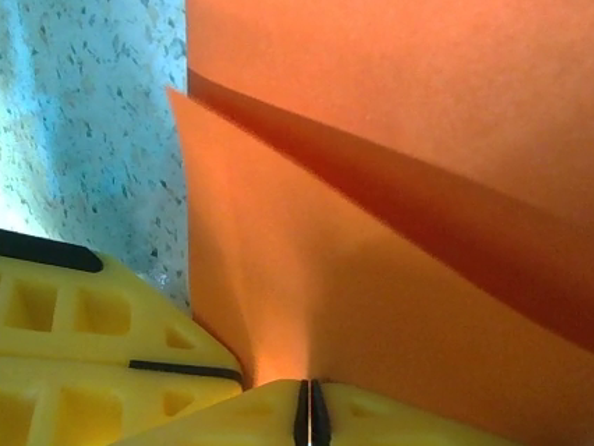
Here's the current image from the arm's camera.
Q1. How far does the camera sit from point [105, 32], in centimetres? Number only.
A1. 10.6

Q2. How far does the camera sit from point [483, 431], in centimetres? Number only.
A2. 7.0

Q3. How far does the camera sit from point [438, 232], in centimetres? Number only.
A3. 6.4

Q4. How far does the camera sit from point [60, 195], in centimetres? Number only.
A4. 15.0

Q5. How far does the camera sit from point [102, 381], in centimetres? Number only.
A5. 9.1

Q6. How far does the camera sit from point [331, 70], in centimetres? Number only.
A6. 6.8

